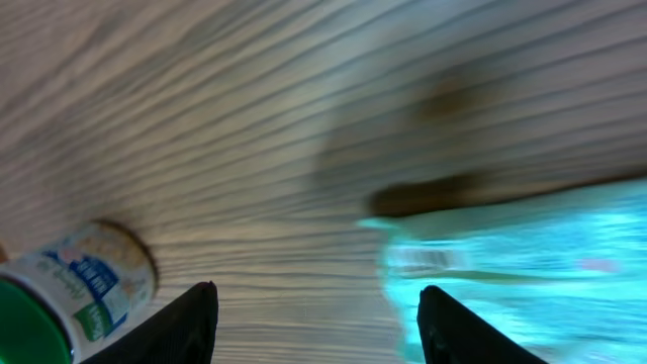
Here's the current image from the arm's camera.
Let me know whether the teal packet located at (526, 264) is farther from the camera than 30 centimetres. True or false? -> False.
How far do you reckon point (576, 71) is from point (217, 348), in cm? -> 25.1 centimetres.
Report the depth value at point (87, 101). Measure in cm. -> 18.5 centimetres.
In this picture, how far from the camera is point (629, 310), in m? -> 0.140 metres.
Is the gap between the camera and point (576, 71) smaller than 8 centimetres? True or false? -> False.
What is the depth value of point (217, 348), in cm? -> 22.5 centimetres.
